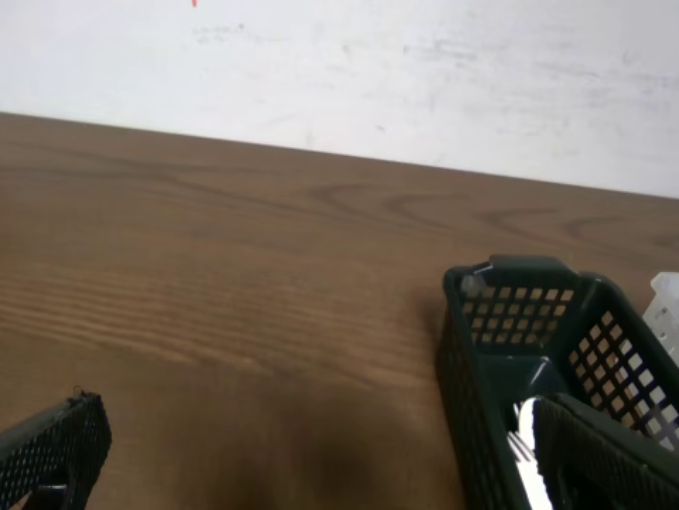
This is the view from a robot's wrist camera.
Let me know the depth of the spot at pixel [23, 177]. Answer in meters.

Approximately 0.50 m.

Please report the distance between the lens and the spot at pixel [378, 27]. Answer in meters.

Approximately 0.51 m.

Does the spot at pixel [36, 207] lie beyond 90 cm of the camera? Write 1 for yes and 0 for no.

0

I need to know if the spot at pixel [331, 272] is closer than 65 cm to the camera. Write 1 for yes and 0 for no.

1

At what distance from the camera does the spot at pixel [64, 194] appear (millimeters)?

Approximately 486 mm.

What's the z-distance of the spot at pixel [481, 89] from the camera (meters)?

Approximately 0.55 m.

